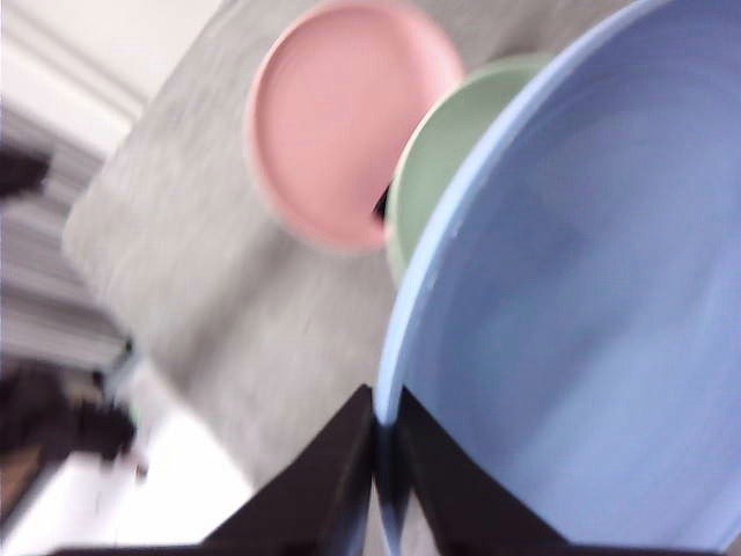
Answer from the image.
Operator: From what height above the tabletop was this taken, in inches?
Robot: 16.3
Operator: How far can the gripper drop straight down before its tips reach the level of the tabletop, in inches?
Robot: 11.9
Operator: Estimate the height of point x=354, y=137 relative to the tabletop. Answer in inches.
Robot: 3.1
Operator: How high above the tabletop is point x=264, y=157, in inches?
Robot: 5.2
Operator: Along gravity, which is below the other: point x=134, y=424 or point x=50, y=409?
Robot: point x=134, y=424
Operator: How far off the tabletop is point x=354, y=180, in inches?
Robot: 2.6
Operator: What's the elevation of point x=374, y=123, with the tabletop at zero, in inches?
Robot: 3.0
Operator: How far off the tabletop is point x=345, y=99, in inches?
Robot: 4.0
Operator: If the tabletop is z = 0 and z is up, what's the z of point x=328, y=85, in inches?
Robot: 4.7
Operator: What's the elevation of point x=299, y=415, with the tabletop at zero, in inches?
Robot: 0.0
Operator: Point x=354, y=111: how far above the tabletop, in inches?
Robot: 3.6
